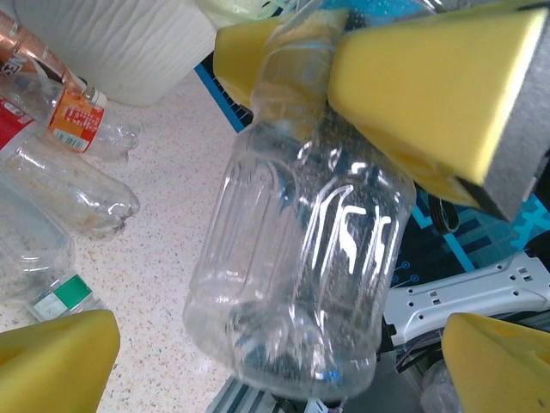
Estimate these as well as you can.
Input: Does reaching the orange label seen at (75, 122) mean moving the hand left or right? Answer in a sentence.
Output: Relative to my fingers, the orange label seen at (75, 122) is on my left.
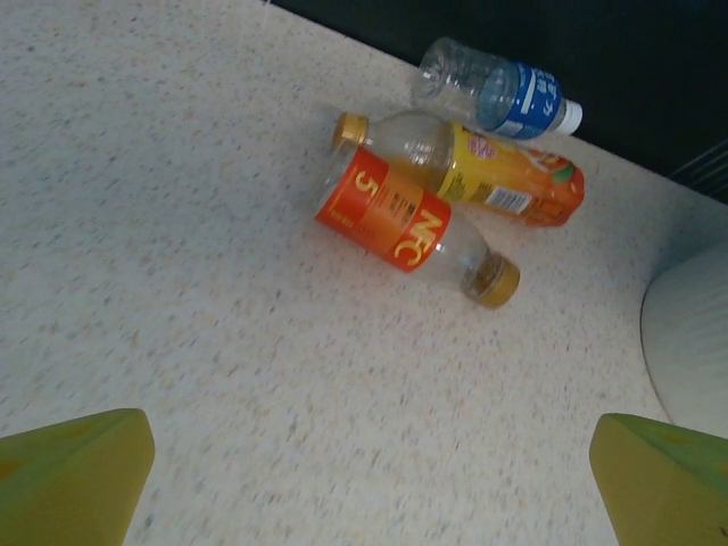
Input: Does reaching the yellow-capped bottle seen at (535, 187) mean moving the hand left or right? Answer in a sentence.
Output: Relative to my fingers, the yellow-capped bottle seen at (535, 187) is on my right.
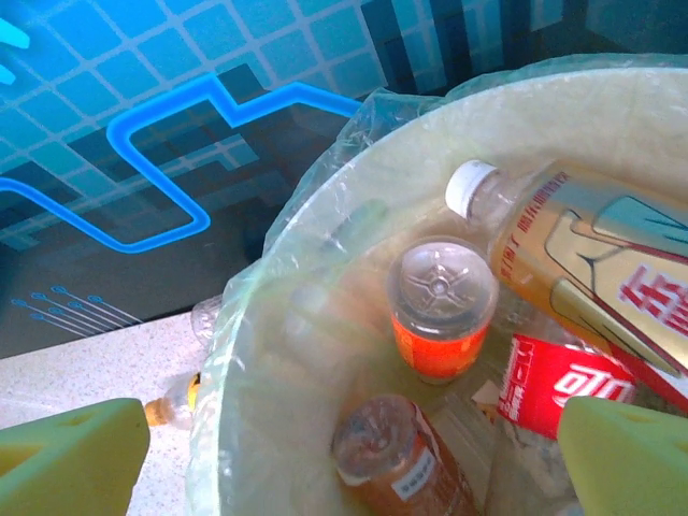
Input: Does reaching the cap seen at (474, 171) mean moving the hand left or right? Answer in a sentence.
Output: Relative to my fingers, the cap seen at (474, 171) is on my right.
